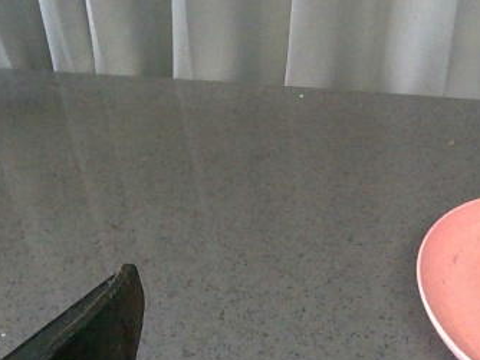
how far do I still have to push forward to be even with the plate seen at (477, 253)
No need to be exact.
The forward distance from the fingertips along the tool axis to the plate is 291 mm.
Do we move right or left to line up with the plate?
From the hand's current position, the plate is to the right.
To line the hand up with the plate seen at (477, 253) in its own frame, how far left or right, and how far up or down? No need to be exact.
Aligning the claw with the plate seen at (477, 253) in the gripper frame takes 124 mm to the right and 223 mm down.
